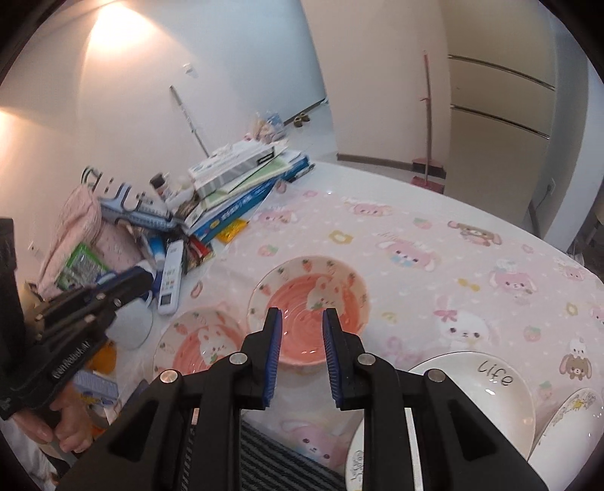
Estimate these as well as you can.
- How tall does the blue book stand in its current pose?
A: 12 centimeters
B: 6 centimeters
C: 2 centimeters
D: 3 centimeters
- D
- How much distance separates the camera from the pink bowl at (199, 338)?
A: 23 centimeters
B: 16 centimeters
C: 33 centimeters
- A
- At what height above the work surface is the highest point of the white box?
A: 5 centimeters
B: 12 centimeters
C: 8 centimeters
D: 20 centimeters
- C
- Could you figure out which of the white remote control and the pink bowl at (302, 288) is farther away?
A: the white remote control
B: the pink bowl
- A
